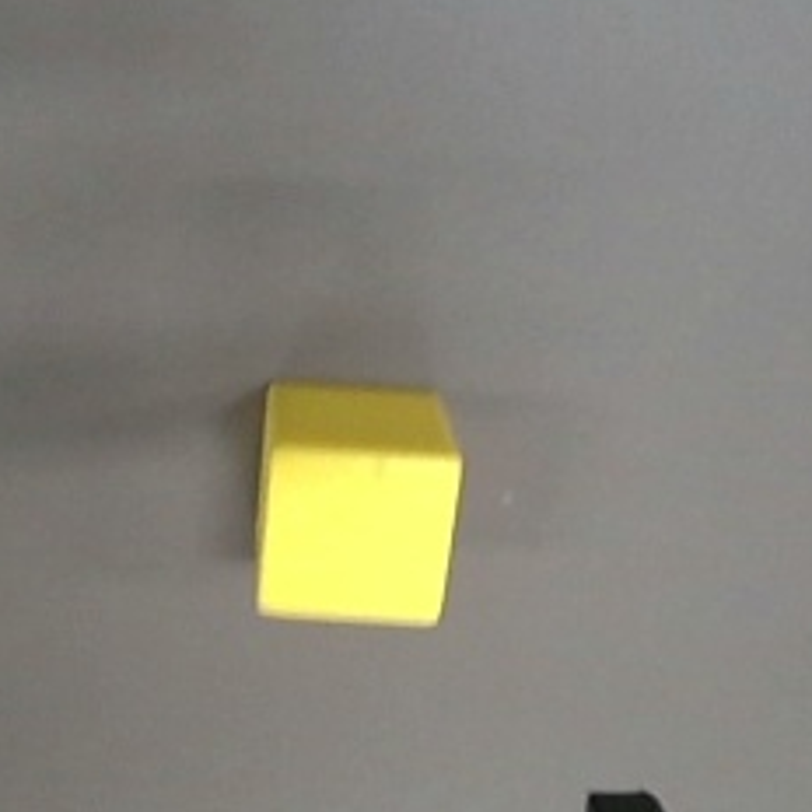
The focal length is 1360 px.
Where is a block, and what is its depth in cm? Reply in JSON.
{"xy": [358, 460], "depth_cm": 35.0}
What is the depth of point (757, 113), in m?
0.372
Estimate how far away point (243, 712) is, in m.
0.429
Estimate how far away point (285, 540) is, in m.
0.358
